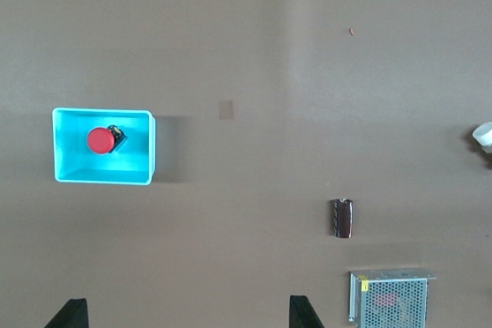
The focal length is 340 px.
> How much is the distance from the red button @ x=100, y=139 to the cyan rectangular bin @ x=130, y=166? Measure in inches. A rough figure will do.
4 in
> Which one is deeper in the image, the cyan rectangular bin @ x=130, y=166 or the red button @ x=100, y=139?
the cyan rectangular bin
> 0.6 in: is the red button @ x=100, y=139 wider than that? (Y/N)
Y
